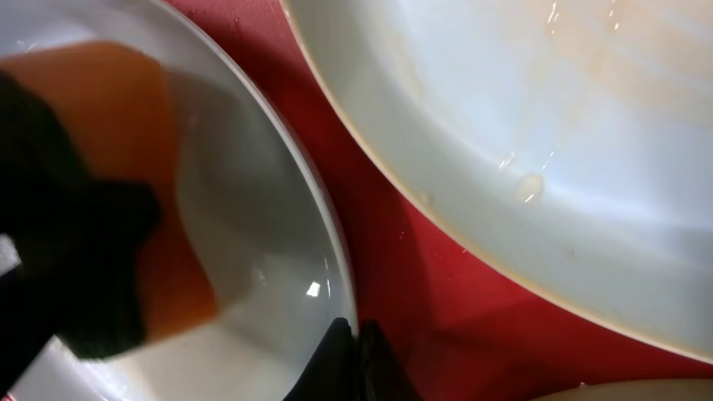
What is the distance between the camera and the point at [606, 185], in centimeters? Somewhere near 7.3 centimeters.
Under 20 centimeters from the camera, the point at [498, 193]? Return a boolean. True
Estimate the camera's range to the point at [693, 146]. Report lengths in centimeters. 6.7 centimeters or so.
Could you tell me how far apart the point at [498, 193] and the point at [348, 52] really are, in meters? About 0.042 meters.
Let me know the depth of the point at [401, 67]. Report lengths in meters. Estimated at 0.075 meters.
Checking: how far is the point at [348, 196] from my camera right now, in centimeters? 9.9 centimeters or so.
